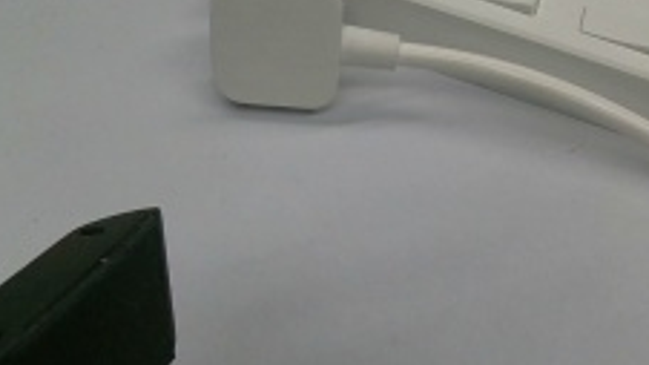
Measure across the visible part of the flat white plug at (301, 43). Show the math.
Actual size ≈ 5.2 cm
Edge pixels: (210, 35), (396, 52)
Size in the image = √((396 - 210)² + (52 - 35)²) = 187 px
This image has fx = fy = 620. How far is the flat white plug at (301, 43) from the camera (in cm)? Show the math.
Depth = focal length × actual size / size in the image = 620 × 5.2 / 187 = 17.2 cm
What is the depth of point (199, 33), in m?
0.20
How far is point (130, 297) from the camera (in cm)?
8.2
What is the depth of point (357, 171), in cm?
18.3
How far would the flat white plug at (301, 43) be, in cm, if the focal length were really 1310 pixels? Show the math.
Depth = focal length × actual size / size in the image = 1310 × 5.2 / 187 = 36.4 cm
